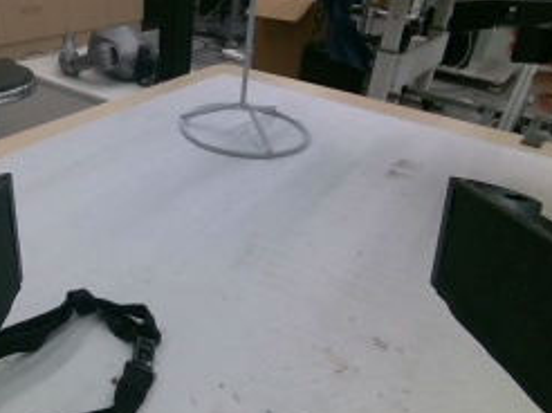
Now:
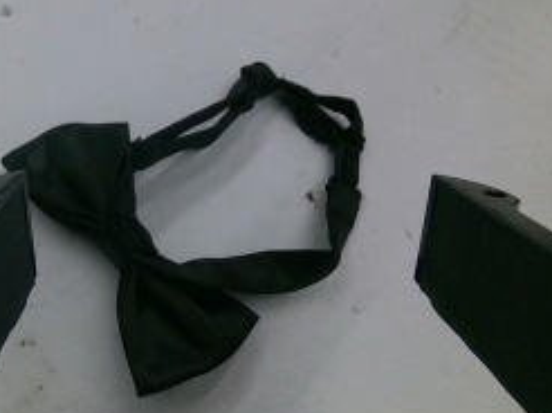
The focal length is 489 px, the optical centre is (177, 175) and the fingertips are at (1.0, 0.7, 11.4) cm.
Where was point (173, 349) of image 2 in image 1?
out of view
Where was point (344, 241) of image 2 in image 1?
[135, 409]
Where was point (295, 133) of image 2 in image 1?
[108, 337]
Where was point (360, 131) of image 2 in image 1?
[152, 326]
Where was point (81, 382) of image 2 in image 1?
out of view
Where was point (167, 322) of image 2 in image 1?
out of view
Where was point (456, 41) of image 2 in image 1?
[241, 265]
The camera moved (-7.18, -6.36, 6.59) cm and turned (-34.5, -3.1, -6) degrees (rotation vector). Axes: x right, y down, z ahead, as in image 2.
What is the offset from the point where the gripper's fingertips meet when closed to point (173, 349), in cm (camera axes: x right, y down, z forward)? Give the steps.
Match in image 1: out of view, so can't triangulate
Depth: about 14.5 cm
Right of the camera = (x - centre x) * depth / focal length = (173 - 177) * 14.5 / 489 = -0.1 cm
Down from the camera = (y - centre y) * depth / focal length = (349 - 175) * 14.5 / 489 = 5.2 cm
From the fingertips = (right, down, depth) - fingertips = (-0.1, 5.2, 14.5) - (1.0, 0.7, 11.4) = (-1.1, 4.5, 3.1) cm
Between the fingers? no
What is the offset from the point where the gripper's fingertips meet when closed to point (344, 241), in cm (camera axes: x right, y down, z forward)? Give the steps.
Match in image 1: (135, 409)
Lens distortion: small
Corrected for the turn = (135, 409) rotated by (34.5, 3.1, 6) degrees = (158, 95)
Shift in x = 158 - 344 = -186 px
Pixels from centre = 158 - 177 = -19 px
Depth = (focal length * move right - pixels from centre * move ahead) / shift = (489 * (-7.18) - (-19) * 6.59) / (-186) = (-3511.02 - (-125.21)) / (-186) = -3385.81 / (-186) = 18.2 cm
Right of the camera = (x - centre x) * depth / focal length = (344 - 177) * 18.2 / 489 = 6.2 cm
Down from the camera = (y - centre y) * depth / focal length = (241 - 175) * 18.2 / 489 = 2.5 cm
From the fingertips = (right, down, depth) - fingertips = (6.2, 2.5, 18.2) - (1.0, 0.7, 11.4) = (5.2, 1.8, 6.8) cm
Between the fingers? no
